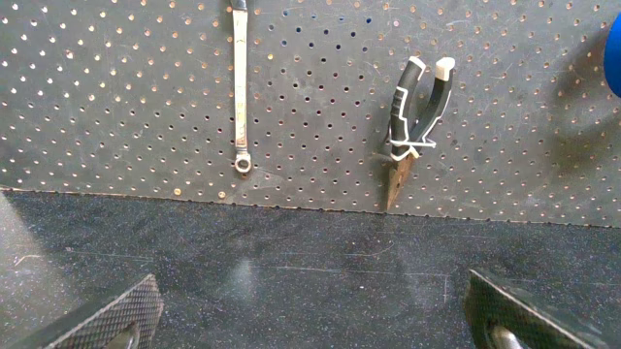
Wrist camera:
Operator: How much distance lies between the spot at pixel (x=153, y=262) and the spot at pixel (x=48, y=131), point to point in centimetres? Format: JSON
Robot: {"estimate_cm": 19.5}
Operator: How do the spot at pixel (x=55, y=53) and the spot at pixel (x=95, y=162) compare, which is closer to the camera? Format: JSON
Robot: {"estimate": "spot at pixel (x=55, y=53)"}
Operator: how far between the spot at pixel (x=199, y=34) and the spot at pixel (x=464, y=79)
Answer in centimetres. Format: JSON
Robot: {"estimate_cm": 26.3}
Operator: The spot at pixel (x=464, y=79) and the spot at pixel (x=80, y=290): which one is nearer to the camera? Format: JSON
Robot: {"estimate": "spot at pixel (x=80, y=290)"}
